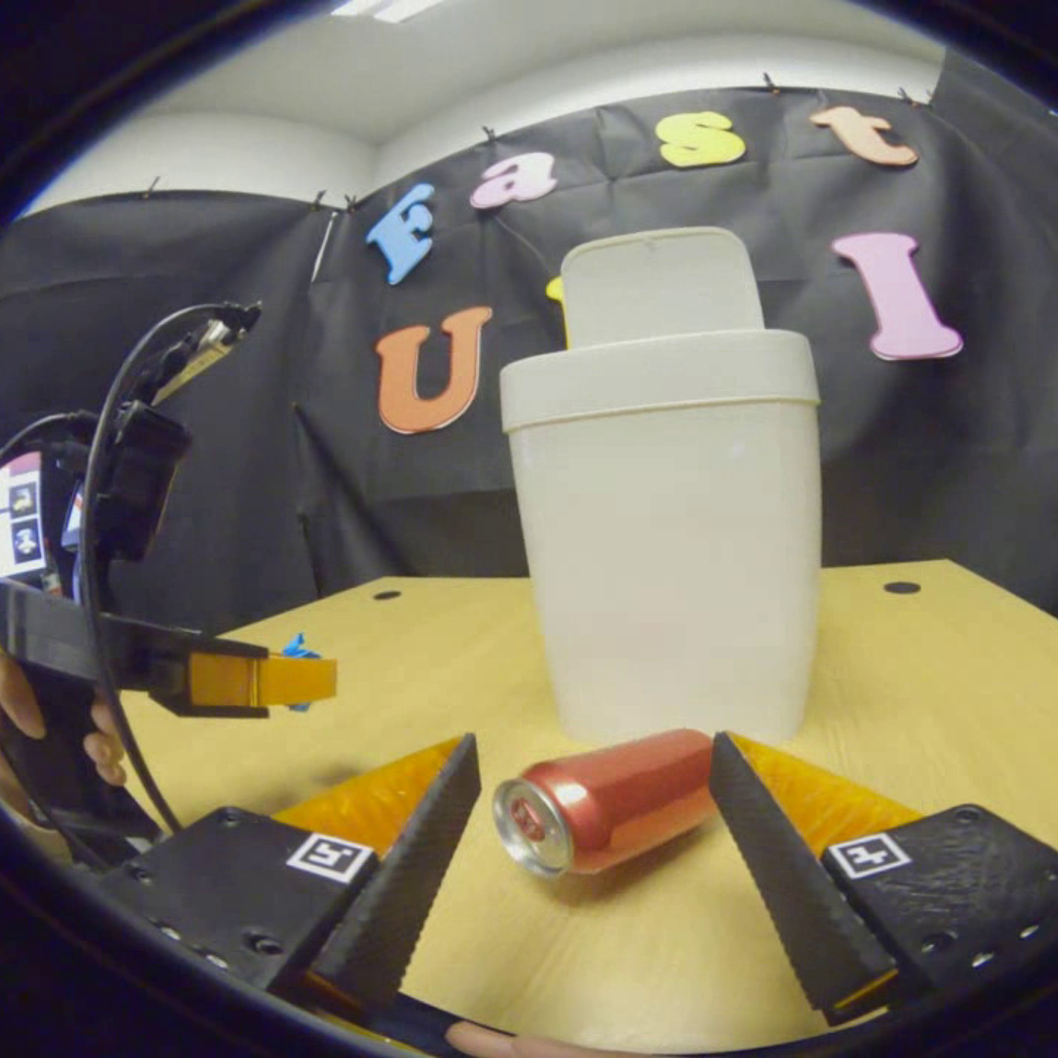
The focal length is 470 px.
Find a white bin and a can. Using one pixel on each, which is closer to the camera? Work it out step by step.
White bin: at (660, 423), depth: about 24.8 cm
Can: at (595, 805), depth: about 14.9 cm
Compare the depths: 14.9 < 24.8
Answer: can
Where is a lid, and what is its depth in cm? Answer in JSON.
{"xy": [529, 825], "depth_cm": 16.1}
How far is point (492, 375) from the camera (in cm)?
85.4
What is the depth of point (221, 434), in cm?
78.3
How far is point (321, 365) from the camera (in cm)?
96.3
